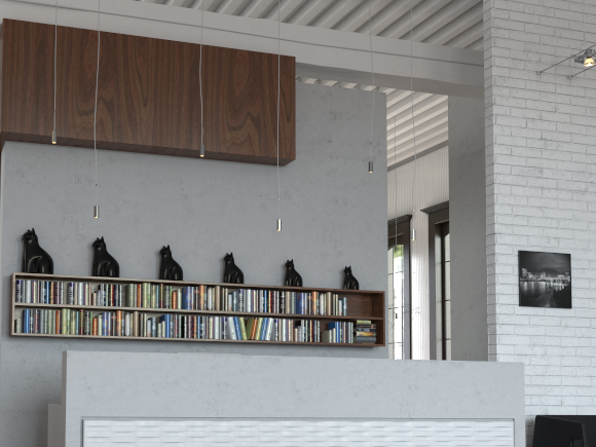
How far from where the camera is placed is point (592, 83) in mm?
8512

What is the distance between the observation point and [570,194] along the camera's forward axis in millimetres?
8234

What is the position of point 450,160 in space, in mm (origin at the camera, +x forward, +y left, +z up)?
(10767, -1748, 702)

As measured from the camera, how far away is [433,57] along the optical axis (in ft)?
29.8

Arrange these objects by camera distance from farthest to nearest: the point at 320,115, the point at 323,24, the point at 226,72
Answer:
the point at 323,24
the point at 320,115
the point at 226,72

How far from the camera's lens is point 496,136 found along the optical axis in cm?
802

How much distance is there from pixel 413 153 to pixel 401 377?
27.3 ft

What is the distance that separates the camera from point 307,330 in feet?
26.2

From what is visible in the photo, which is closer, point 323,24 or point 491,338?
point 491,338

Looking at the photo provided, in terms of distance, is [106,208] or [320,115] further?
[320,115]

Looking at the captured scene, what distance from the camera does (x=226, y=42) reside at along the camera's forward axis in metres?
8.25

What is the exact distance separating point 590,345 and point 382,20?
3.73m

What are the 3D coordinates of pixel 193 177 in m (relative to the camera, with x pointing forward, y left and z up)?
(7.99, 0.92, 0.41)

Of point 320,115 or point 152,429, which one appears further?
point 320,115

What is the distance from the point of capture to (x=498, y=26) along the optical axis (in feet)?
26.9

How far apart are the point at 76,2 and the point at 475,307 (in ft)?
17.2

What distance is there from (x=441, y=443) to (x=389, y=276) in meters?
8.95

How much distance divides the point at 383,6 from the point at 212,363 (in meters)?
4.48

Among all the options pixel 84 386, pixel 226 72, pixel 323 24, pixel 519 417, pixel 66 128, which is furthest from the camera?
pixel 323 24

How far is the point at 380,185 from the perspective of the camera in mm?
8725

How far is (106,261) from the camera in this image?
24.3ft

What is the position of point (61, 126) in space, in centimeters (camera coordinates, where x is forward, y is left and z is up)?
(732, 192, 79)

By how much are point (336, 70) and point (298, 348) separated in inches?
104
